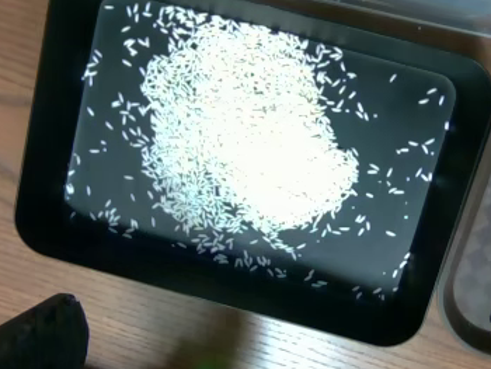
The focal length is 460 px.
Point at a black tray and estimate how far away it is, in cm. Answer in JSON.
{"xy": [376, 320], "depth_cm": 31.3}
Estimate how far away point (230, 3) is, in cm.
29.8
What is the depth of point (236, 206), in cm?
31.9
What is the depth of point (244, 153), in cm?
31.3
